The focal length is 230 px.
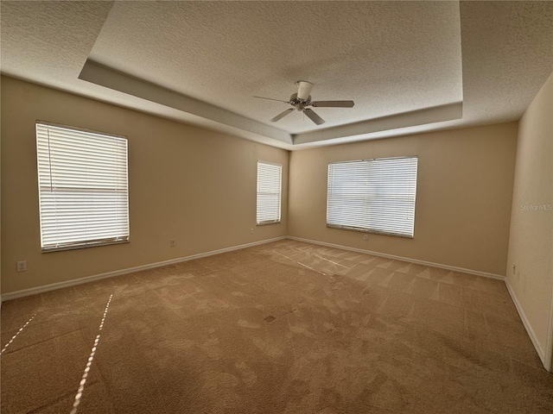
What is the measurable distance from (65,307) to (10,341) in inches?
24.0

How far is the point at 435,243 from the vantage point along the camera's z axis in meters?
4.25

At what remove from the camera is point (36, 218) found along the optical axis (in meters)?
2.83

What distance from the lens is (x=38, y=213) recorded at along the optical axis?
2840mm

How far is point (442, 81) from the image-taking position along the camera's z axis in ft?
9.27

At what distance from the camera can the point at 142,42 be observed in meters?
2.22

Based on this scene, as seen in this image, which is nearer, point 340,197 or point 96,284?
point 96,284

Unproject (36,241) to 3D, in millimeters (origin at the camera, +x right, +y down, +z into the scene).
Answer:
(-2956, 421, 2842)

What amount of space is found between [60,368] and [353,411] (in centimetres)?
209

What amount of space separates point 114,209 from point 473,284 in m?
5.52

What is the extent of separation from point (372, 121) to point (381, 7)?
9.63 ft

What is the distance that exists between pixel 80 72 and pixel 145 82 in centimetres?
70

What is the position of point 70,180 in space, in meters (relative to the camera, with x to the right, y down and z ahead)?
(-2.72, -0.35, 3.04)

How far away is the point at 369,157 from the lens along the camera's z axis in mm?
5027

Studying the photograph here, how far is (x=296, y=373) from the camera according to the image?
1.70 m

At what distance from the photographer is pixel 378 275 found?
3766mm

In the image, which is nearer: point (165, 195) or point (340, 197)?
point (165, 195)

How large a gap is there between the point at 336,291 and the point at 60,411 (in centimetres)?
273

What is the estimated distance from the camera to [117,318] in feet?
7.80

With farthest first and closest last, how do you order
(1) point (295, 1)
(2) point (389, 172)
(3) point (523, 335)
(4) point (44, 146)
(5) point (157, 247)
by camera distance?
(2) point (389, 172) → (5) point (157, 247) → (4) point (44, 146) → (3) point (523, 335) → (1) point (295, 1)

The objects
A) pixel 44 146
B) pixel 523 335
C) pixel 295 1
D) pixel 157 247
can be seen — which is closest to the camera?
pixel 295 1

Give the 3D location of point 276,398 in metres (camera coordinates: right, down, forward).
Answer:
(0.00, 1.24, 1.50)

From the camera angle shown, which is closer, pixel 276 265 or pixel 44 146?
pixel 44 146
